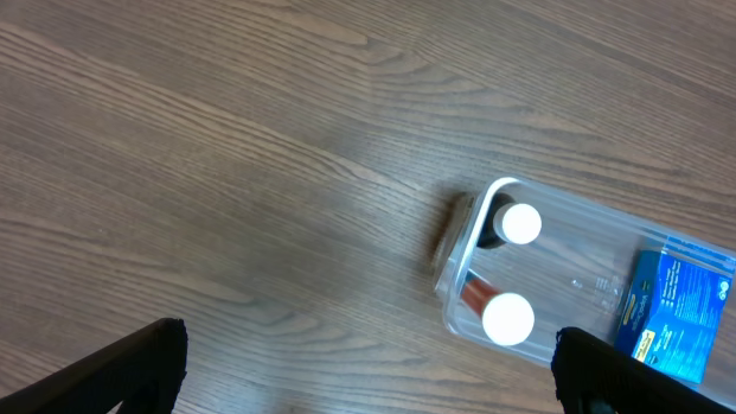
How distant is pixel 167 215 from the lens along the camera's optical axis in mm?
369

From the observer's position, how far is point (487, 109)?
0.391 meters

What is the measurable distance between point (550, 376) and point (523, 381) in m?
0.030

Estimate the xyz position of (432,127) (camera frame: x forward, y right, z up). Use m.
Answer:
(0.387, 0.064, 0.080)

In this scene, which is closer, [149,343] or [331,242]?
[149,343]

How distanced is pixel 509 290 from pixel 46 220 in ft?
1.496

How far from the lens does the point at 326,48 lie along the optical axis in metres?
0.379

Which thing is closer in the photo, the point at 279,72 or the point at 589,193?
the point at 279,72

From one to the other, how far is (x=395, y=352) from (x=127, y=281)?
0.269 meters

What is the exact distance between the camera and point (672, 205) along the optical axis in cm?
40.8

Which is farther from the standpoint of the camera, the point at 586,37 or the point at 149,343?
the point at 586,37

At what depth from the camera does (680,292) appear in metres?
0.371

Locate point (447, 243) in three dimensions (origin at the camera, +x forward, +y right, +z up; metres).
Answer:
(0.389, 0.080, -0.037)

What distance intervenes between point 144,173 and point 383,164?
231 millimetres

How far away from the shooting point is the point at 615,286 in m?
0.403

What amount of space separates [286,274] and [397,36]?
261mm

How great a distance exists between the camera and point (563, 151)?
0.398m

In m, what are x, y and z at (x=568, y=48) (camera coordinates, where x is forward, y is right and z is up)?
(0.398, 0.209, 0.166)

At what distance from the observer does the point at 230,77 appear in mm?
372

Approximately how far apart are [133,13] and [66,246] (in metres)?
0.231

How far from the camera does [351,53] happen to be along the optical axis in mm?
381
